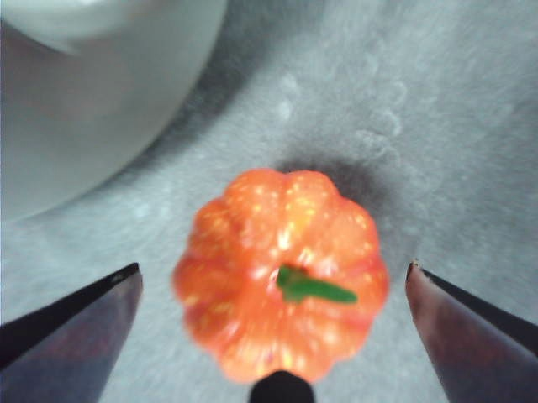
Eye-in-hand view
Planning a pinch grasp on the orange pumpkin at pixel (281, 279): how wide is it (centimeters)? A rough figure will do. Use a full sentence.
The breadth of the orange pumpkin at pixel (281, 279) is about 7 centimeters.
